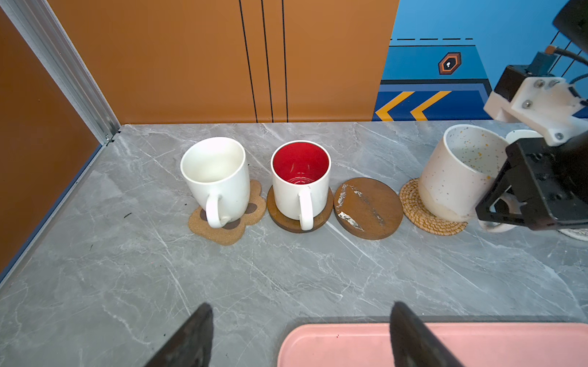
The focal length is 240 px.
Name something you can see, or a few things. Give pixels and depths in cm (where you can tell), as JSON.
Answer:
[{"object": "brown disc", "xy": [283, 224], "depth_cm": 37.3}, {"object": "paw coaster", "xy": [226, 233]}, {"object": "whitish woven coaster", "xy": [586, 233]}, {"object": "rattan coaster", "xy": [426, 220]}]

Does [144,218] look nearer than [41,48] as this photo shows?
Yes

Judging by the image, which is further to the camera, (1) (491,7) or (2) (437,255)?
(1) (491,7)

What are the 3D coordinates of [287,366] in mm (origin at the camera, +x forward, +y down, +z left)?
(268, 183, 7)

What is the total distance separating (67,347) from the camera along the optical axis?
291 mm

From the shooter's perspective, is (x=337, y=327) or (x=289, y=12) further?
(x=289, y=12)

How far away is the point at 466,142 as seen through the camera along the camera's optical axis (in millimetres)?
328

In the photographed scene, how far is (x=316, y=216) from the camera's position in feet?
1.225

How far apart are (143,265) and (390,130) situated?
50.6 cm

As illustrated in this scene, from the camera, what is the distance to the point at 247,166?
33.1 cm

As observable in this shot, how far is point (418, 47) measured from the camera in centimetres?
46.7

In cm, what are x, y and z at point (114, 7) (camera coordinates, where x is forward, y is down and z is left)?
(42.4, -28.2, 30.7)

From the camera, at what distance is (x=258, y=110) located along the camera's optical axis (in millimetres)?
564

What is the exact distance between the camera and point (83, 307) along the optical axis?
318 mm

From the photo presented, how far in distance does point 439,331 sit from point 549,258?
211 millimetres

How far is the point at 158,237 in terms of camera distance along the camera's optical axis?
377 mm

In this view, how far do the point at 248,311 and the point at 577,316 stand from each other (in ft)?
1.320

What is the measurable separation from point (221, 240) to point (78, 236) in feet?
0.715
